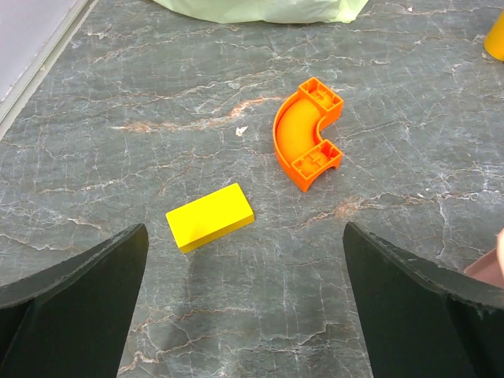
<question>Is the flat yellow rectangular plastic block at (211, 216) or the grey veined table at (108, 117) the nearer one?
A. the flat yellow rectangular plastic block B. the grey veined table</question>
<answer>A</answer>
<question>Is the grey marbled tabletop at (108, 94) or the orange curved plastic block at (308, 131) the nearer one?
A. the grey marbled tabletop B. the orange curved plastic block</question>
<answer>B</answer>
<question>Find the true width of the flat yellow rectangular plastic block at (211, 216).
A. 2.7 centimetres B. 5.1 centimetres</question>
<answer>A</answer>
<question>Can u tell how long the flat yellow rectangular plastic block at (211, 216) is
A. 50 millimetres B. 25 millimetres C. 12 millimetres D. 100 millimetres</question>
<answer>A</answer>
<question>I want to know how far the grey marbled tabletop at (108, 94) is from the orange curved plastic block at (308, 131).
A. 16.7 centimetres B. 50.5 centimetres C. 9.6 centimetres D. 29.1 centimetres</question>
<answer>A</answer>
